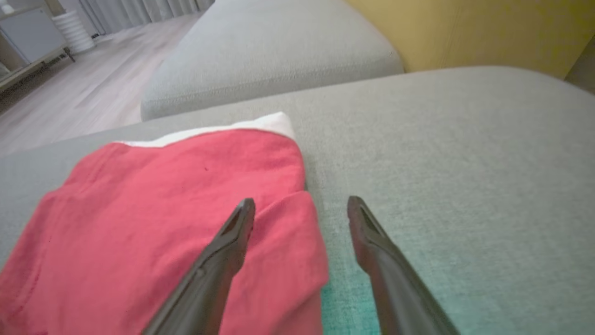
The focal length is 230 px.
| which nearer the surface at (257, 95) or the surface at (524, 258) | surface at (524, 258) |
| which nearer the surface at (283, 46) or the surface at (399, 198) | surface at (399, 198) |
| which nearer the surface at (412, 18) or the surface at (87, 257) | surface at (87, 257) |
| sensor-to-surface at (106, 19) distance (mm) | 2666 |
